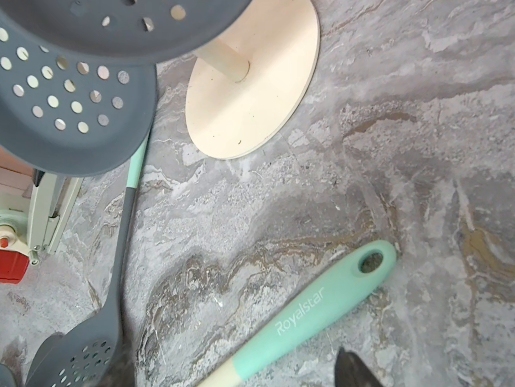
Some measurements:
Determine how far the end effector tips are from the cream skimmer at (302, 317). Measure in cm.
8.7
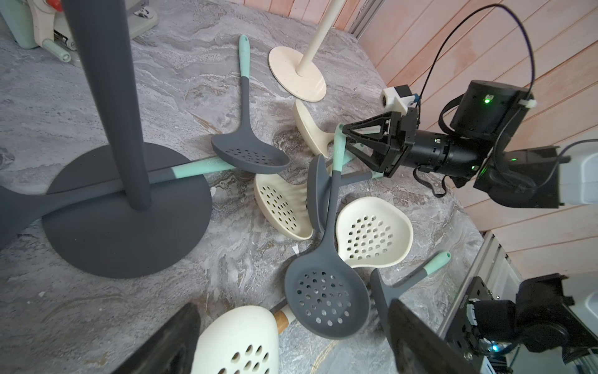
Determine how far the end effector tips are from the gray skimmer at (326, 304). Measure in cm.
16.6
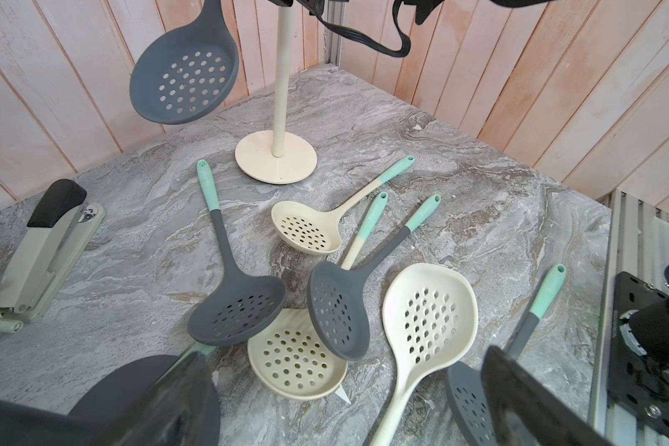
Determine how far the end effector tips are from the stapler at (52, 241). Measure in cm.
39.8
